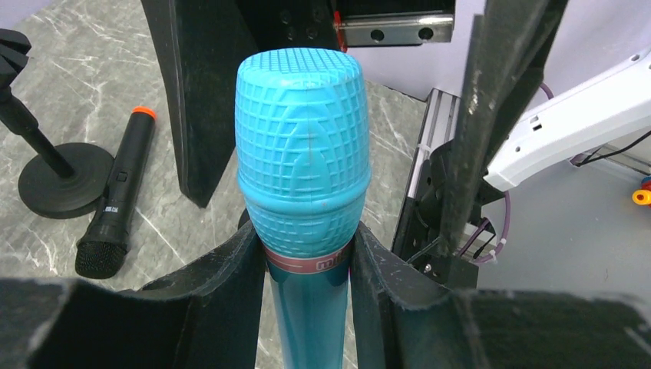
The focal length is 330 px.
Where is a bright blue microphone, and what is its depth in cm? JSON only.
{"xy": [302, 107], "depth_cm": 8.3}
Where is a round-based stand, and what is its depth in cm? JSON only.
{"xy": [60, 197], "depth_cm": 40.1}
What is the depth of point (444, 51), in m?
0.603
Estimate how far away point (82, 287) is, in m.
0.037
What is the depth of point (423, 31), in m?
0.135
